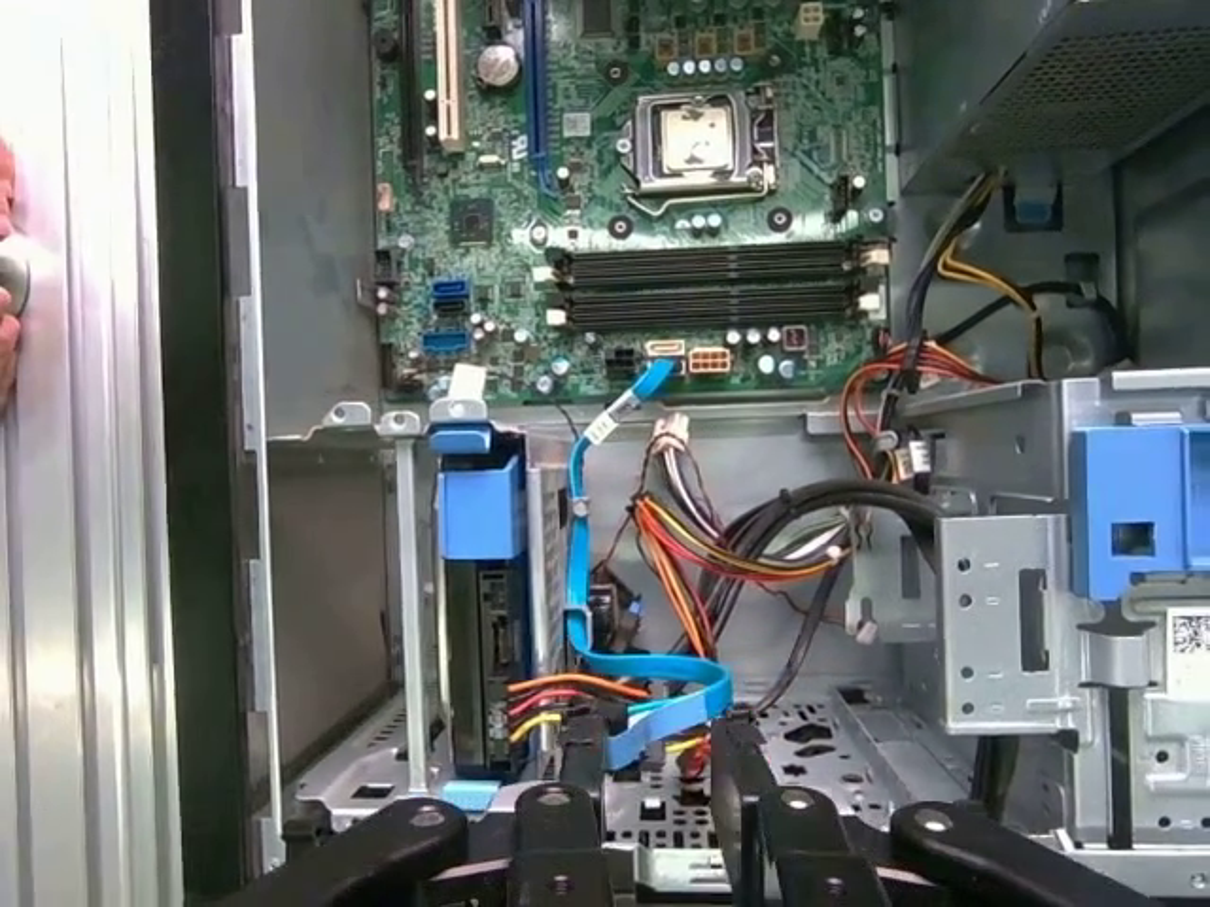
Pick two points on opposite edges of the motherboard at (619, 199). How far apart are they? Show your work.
Actual size ~ 24.6 cm
Edges: (377, 203), (886, 195)
Size in pixels = sqrt((886 - 377)**2 + (203 - 195)**2) = 509 px
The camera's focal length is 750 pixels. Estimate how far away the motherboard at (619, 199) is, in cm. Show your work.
Depth = focal length * actual size / size in pixels = 750 * 24.6 / 509 = 36.2 cm
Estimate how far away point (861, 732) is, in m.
0.302
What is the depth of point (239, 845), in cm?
21.4
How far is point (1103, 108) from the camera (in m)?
0.276
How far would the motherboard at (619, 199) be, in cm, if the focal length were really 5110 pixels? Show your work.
Depth = focal length * actual size / size in pixels = 5110 * 24.6 / 509 = 247.0 cm
